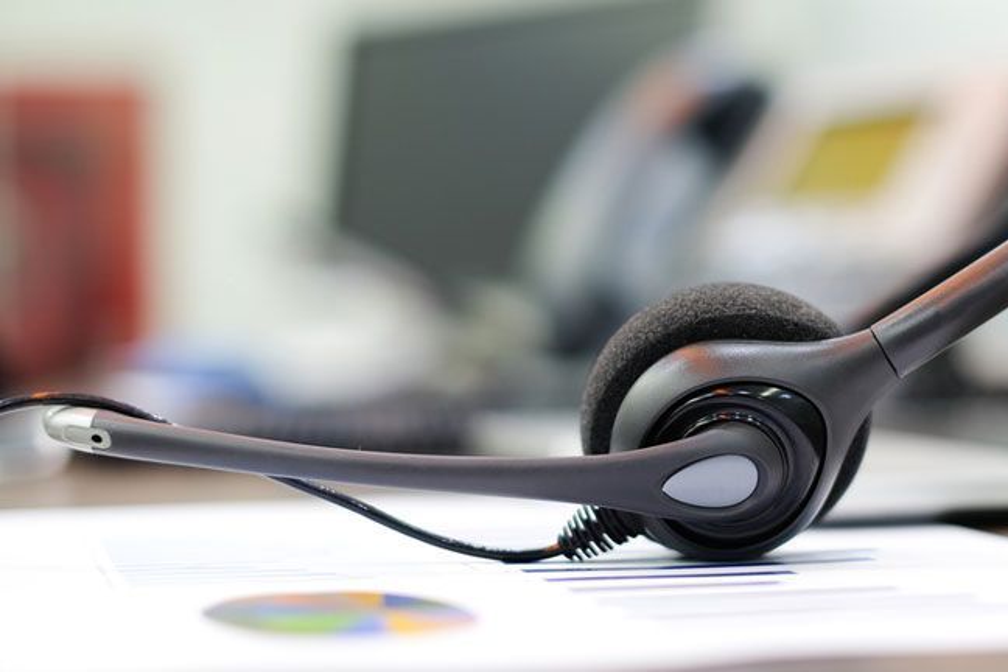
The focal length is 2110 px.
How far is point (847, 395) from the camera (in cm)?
40.1
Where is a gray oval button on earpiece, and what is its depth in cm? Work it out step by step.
Location: (714, 481)
Endpoints: (663, 490), (758, 475)
Span in the image = sqrt((758 - 663)**2 + (490 - 475)**2) = 96 px
Actual span ~ 1.8 cm
Distance = focal length * actual span / span in the image = 2110 * 1.8 / 96 = 39.6 cm
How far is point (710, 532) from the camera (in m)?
0.409
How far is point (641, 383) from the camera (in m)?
0.408
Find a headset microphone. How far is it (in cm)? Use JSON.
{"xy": [700, 399], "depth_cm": 40.0}
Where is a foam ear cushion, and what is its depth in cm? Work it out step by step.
Location: (699, 327)
Endpoints: (590, 374), (836, 324)
Span in the image = sqrt((836 - 590)**2 + (374 - 324)**2) = 251 px
Actual span ~ 4.9 cm
Distance = focal length * actual span / span in the image = 2110 * 4.9 / 251 = 41.2 cm
